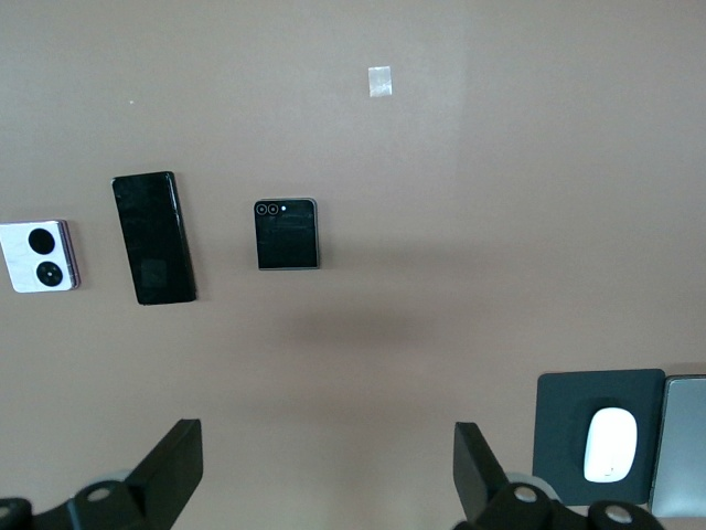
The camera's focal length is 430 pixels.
the black flip phone at 146,198 measured length: 16 cm
the black flip phone at 146,198 distance from viewpoint: 50 cm
